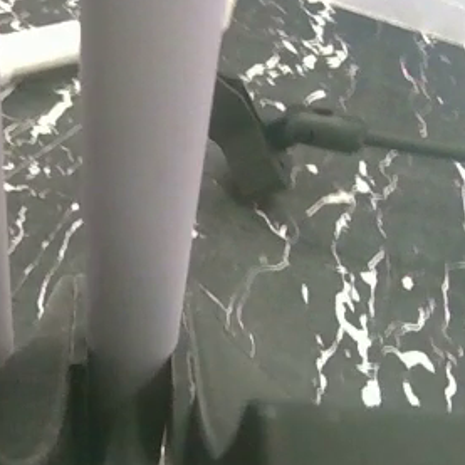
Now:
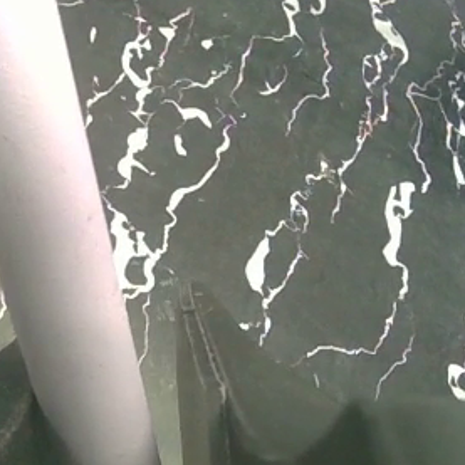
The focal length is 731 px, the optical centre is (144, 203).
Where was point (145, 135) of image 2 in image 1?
[376, 389]
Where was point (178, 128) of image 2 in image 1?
[405, 376]
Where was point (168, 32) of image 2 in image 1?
[370, 277]
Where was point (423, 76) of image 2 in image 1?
out of view
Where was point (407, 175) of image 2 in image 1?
out of view
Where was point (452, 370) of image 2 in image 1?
out of view
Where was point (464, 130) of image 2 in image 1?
out of view
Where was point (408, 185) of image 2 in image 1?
out of view
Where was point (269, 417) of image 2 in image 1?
on the gripper
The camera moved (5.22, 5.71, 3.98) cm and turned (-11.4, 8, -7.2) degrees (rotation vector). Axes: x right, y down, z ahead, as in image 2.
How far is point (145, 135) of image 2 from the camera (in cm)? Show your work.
In image 1: (376, 389)
Lens distortion: small
With the camera's turn undone = (376, 389) rotated by (11.4, -8, 7.2) degrees = (248, 256)
Shift in y = 256 - 135 = 121 px
Pixels from centre = 256 - 203 = 53 px
Depth = (focal length × move down - pixels from centre × move ahead) / shift = (731 × 5.71 - 53 × 3.98) / 121 = (4174.01 - 210.94) / 121 = 3963.07 / 121 = 32.8 cm
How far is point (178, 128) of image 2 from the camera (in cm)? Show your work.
In image 1: (405, 376)
Lens distortion: small
With the camera's turn undone = (405, 376) rotated by (11.4, -8, 7.2) degrees = (276, 247)
Shift in y = 247 - 128 = 119 px
Pixels from centre = 247 - 203 = 44 px
Depth = (focal length × move down - pixels from centre × move ahead) / shift = (731 × 5.71 - 44 × 3.98) / 119 = (4174.01 - 175.12) / 119 = 3998.89 / 119 = 33.6 cm
